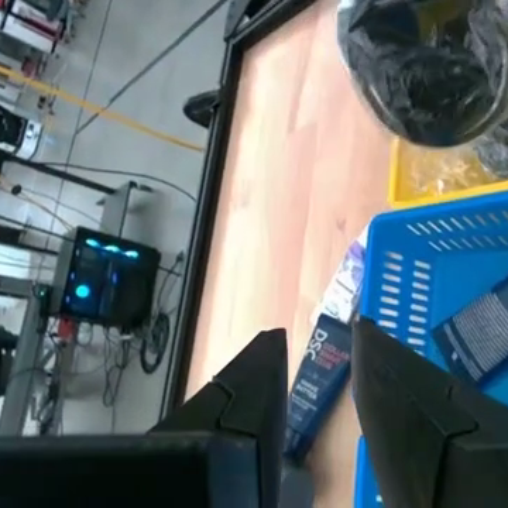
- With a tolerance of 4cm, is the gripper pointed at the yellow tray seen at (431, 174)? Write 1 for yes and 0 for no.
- 0
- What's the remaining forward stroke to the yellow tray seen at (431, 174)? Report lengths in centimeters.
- around 19.3cm
